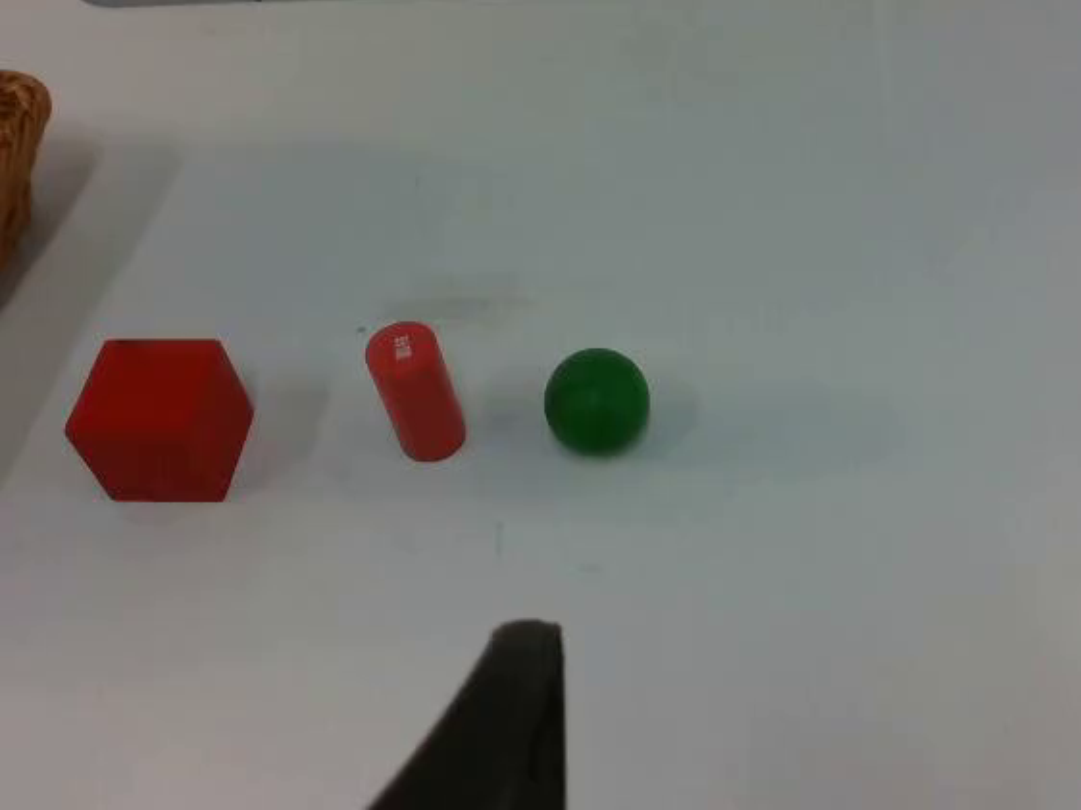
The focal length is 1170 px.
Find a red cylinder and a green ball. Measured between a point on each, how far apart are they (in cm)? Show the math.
Red cylinder: pixel (408, 368), depth ≈ 45.1 cm
Green ball: pixel (597, 401), depth ≈ 46.3 cm
Gap across the image ≈ 7.4 cm
Depth gap = 46.3 - 45.1 = 1.2 cm
Distance = √(gap across the image² + depth gap²) = √(7.4² + 1.2²) = 7.5 cm
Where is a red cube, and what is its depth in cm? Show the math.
Location: (160, 420)
Opposite edges: (68, 421), (251, 421)
Span in pixels = 251 - 68 = 183 px
Physical span ≈ 7.2 cm
Distance = focal length × physical span / span in pixels = 1170 × 7.2 / 183 = 46.0 cm
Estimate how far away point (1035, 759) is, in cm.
39.0
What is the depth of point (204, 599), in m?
0.46
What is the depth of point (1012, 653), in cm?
41.5
